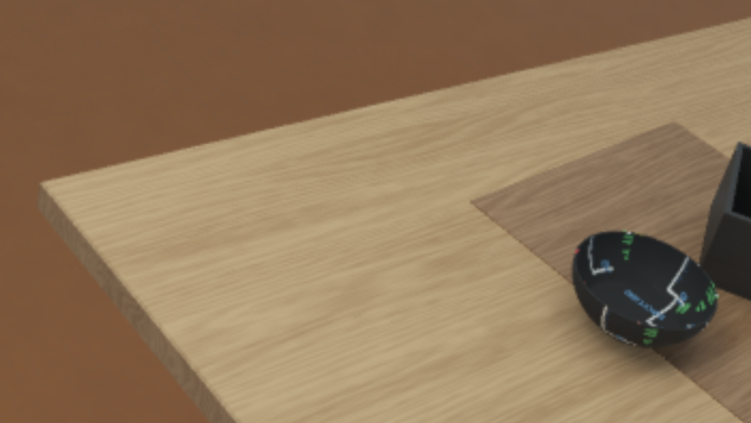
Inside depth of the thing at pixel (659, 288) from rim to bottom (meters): 0.04
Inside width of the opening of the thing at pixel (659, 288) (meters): 0.12
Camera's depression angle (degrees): 35
